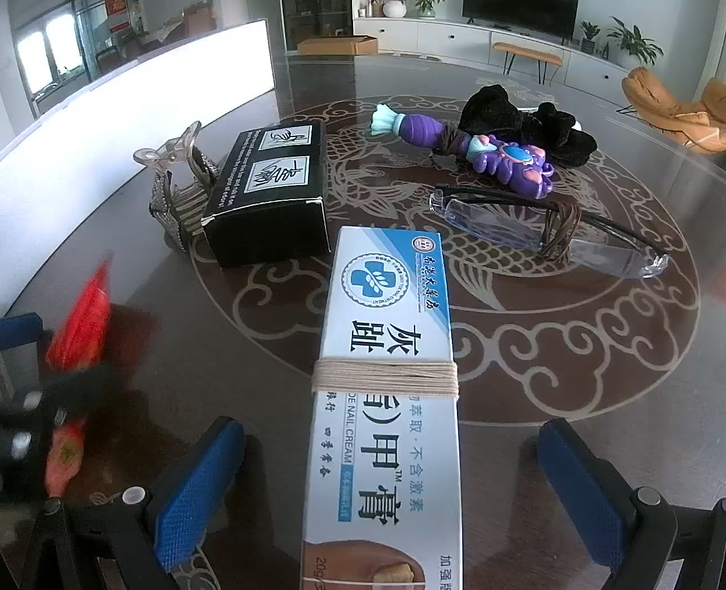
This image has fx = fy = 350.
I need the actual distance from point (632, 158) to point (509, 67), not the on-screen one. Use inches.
About 107.2 inches apart.
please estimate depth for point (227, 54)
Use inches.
Approximately 11.8 inches.
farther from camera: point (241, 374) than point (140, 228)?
No
